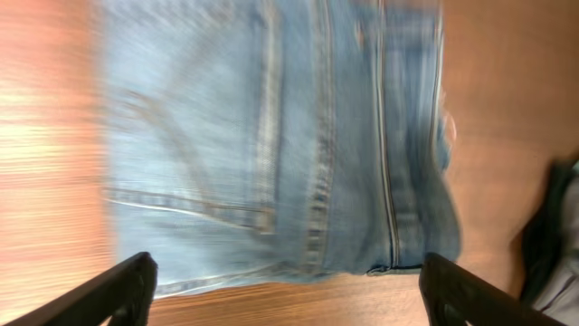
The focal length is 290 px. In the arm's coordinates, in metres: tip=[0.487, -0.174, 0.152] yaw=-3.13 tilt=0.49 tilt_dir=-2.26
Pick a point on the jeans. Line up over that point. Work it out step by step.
Jeans: at (278, 159)
Where the gripper would land: (227, 188)
Error right in the picture ≈ 0.043 m
Error up in the picture ≈ 0.023 m
Picture right, in the arm's axes = (cos(yaw), sin(yaw)) = (cos(-3.13), sin(-3.13)) = (-1.000, -0.012)
Picture up, in the arm's axes = (-sin(yaw), cos(yaw)) = (0.012, -1.000)
Move = error right * picture right + error up * picture up = 0.043 * (-1.000, -0.012) + 0.023 * (0.012, -1.000) = (-0.043, -0.024) m
Goal = tip + move = (0.487, -0.174) + (-0.043, -0.024) = (0.444, -0.198) m
Length of the move = sqrt((-0.043)^2 + (-0.024)^2) = 0.049 m
Lined up to begin with (within 0.02 m)? 0.049 >= 0.02, so no
